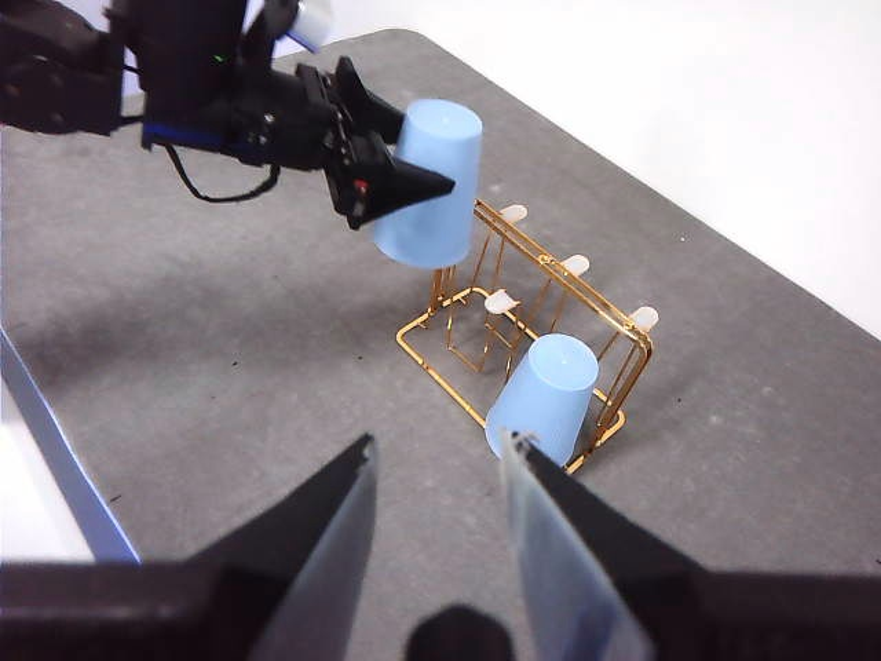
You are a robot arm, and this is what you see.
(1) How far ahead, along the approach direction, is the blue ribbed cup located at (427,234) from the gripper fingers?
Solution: about 36.4 centimetres
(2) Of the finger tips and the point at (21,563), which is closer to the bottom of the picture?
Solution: the point at (21,563)
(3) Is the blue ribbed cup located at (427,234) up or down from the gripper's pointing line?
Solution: down
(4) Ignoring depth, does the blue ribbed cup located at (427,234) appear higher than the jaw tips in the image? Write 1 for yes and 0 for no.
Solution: 1
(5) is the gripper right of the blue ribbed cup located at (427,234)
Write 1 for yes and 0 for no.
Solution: 1
